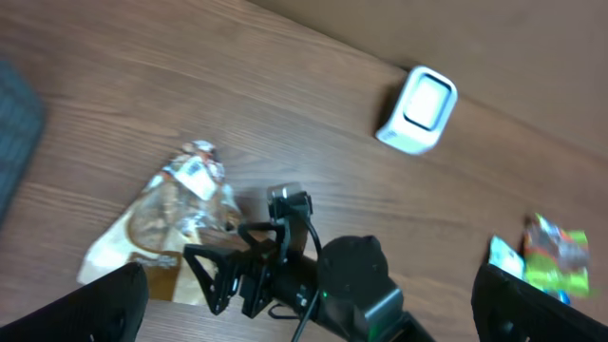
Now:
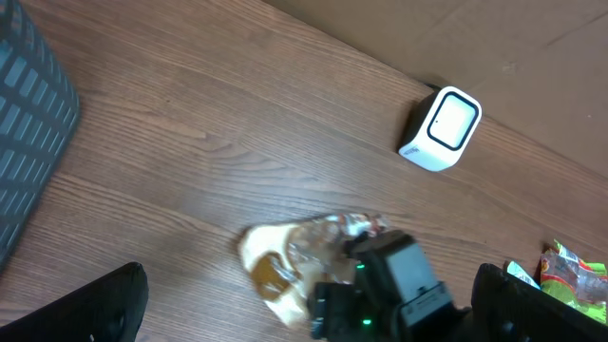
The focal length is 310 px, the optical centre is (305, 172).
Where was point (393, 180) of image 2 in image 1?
[373, 166]
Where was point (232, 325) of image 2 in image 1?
[219, 322]
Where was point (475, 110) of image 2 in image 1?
[449, 90]
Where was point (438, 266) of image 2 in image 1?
[423, 248]
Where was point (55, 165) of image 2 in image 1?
[21, 174]
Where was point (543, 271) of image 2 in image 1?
[526, 244]
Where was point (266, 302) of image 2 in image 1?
hidden
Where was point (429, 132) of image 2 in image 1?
[406, 115]
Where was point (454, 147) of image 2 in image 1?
[430, 128]
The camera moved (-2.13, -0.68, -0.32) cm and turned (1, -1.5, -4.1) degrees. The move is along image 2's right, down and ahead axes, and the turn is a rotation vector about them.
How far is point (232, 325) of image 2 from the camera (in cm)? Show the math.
Match in image 1: (219, 322)
Lens distortion: small
With the camera's turn undone = (219, 322) rotated by (-1, 1.5, 4.1) degrees = (216, 321)
Parallax in x = 216 - 232 = -16 px
Pixels from centre = 216 - 305 = -89 px
Depth = (focal length · move right - pixels from centre · move ahead) / parallax = (310 · (-2.13) - (-89) · (-0.32)) / (-16) = (-660.3 - 28.48) / (-16) = -688.78 / (-16) = 43.0 cm
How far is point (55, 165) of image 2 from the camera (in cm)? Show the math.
Match in image 1: (21, 174)
Lens distortion: small
With the camera's turn undone = (21, 174) rotated by (-1, 1.5, 4.1) degrees = (36, 160)
Parallax in x = 36 - 55 = -19 px
Pixels from centre = 36 - 305 = -269 px
Depth = (focal length · move right - pixels from centre · move ahead) / parallax = (310 · (-2.13) - (-269) · (-0.32)) / (-19) = (-660.3 - 86.08) / (-19) = -746.38 / (-19) = 39.3 cm
